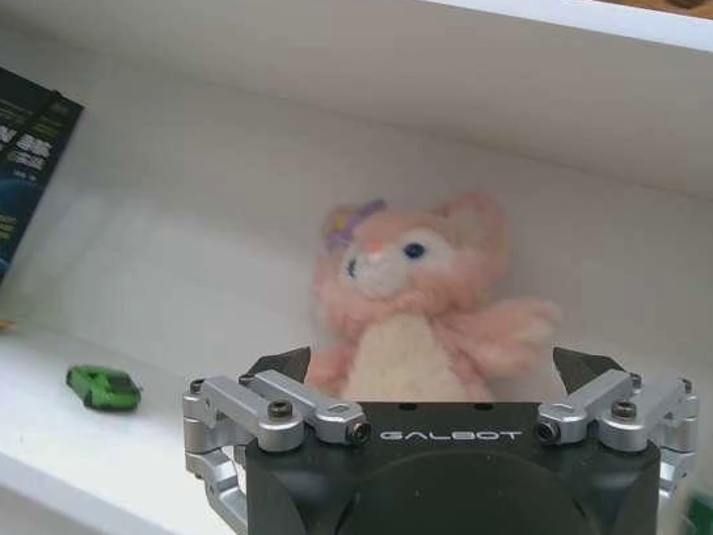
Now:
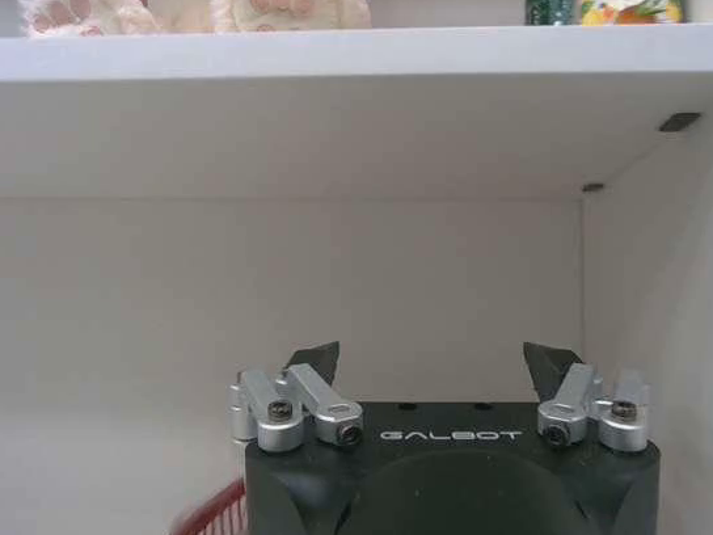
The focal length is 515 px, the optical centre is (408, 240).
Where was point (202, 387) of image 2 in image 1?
out of view
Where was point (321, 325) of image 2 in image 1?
out of view
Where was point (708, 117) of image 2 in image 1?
out of view
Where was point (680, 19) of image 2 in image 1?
out of view
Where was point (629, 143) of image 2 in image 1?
out of view
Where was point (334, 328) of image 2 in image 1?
out of view
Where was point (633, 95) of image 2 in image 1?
out of view
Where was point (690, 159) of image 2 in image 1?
out of view
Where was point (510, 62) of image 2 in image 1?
out of view
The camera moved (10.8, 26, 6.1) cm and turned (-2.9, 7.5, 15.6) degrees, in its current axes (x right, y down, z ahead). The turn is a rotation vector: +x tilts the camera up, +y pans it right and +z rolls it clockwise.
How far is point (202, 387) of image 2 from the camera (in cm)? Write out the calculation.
In image 1: out of view, so can't triangulate
Estimated depth ≈ 43.4 cm
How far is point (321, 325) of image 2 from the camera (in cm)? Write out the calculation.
In image 1: out of view, so can't triangulate
Estimated depth ≈ 43.0 cm
